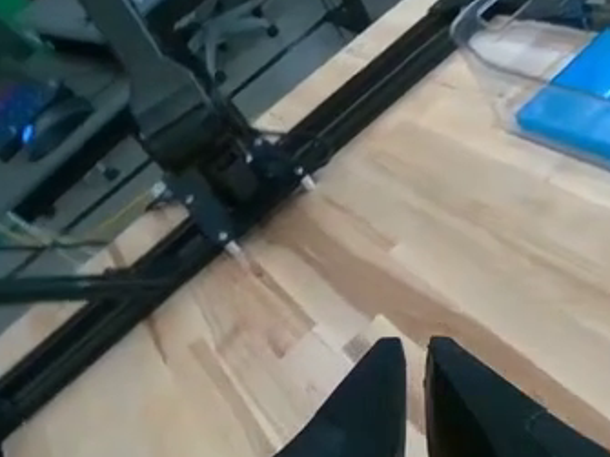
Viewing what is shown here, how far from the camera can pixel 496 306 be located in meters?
0.430

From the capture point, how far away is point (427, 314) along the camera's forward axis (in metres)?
0.458

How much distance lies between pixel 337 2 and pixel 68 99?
2.523m

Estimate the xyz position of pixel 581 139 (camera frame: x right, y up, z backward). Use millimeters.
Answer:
(233, 75, -479)

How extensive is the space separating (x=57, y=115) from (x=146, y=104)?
46.4cm

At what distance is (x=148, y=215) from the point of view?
30.95 inches

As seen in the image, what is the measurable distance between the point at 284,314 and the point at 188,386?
0.110 m

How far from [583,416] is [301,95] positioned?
575 mm

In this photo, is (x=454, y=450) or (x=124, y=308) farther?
(x=124, y=308)

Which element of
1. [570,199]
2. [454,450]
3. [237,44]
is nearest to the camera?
[454,450]

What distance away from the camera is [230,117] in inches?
23.03

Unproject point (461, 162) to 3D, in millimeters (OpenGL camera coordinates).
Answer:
(151, 63, -558)

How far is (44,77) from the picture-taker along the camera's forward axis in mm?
1127

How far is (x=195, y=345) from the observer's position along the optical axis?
0.573 meters

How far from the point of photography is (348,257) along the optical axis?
0.546 metres

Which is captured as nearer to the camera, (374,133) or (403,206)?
(403,206)

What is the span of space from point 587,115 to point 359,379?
48.3cm

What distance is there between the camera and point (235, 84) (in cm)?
318.0

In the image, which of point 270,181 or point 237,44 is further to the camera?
point 237,44

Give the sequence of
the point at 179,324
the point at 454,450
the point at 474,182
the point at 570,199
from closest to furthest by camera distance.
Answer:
the point at 454,450
the point at 570,199
the point at 474,182
the point at 179,324

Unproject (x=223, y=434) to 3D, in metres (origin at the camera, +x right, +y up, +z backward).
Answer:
(-0.066, -0.168, -0.481)

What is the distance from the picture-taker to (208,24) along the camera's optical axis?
351.2 cm

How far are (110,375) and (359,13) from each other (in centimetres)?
249.9
